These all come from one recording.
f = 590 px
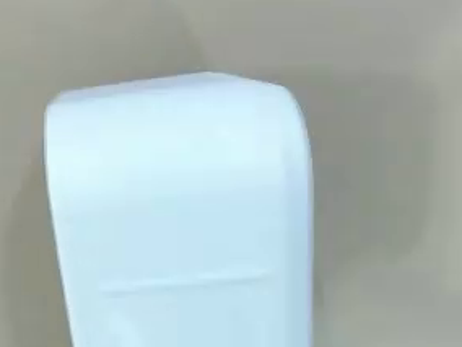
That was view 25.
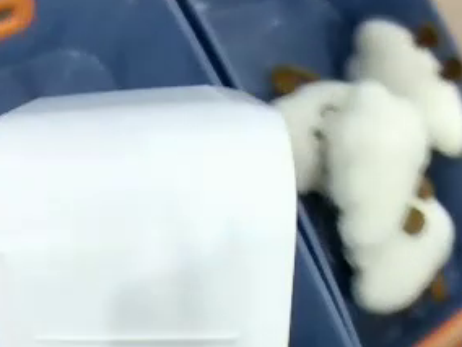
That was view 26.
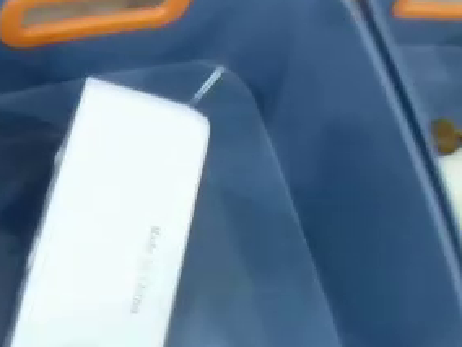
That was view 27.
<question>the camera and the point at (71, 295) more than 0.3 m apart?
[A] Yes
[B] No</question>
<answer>B</answer>
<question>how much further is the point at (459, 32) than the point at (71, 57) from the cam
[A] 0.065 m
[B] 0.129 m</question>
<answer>B</answer>
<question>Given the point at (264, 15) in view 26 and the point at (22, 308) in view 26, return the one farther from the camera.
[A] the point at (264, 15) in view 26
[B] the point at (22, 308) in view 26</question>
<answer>A</answer>
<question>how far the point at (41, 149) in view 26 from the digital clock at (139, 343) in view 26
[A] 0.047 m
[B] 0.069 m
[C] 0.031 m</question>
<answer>C</answer>
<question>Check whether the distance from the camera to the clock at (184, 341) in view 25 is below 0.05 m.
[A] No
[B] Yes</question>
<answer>A</answer>
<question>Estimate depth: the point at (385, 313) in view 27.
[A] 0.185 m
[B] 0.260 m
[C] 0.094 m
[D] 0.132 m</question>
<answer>B</answer>
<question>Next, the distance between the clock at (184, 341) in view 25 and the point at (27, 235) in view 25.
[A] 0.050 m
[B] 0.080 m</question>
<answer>B</answer>
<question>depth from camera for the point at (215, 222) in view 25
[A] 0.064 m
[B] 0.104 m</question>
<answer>B</answer>
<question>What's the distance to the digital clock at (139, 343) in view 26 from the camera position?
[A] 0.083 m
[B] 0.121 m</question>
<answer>A</answer>
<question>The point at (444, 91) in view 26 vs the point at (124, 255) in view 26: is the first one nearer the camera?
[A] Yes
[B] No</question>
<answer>B</answer>
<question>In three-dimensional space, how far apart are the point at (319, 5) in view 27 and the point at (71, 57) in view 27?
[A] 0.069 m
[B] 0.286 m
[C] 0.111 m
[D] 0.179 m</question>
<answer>C</answer>
